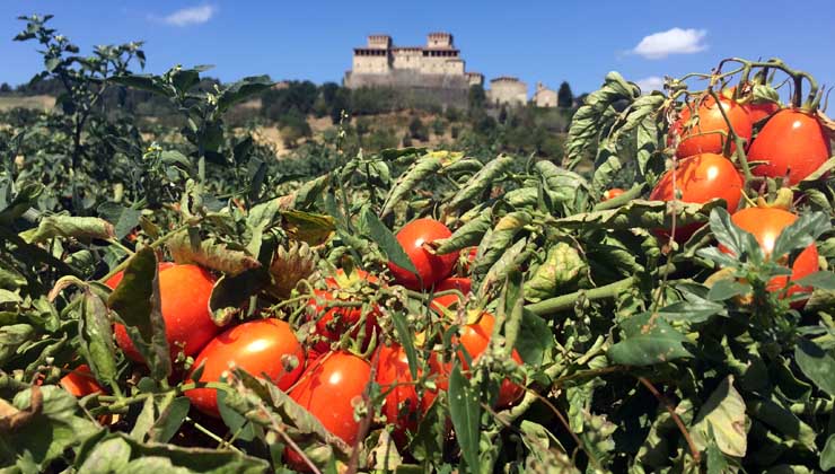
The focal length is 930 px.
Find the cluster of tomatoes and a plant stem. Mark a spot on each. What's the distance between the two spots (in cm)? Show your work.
Cluster of tomatoes: at (318, 354), depth ~ 60.2 cm
Plant stem: at (577, 295), depth ~ 57.1 cm
Gap in the image plane ~ 16.8 cm
Depth gap = 60.2 - 57.1 = 3.1 cm
Total distance = sqrt(gap in the image plane**2 + depth gap**2) = sqrt(16.8**2 + 3.1**2) = 17.1 cm
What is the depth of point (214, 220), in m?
0.583
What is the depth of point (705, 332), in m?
0.557
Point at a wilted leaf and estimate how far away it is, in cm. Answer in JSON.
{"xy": [722, 421], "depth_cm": 52.2}
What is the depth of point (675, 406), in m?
0.548
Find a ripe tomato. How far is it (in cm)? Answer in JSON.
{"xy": [247, 357], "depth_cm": 55.7}
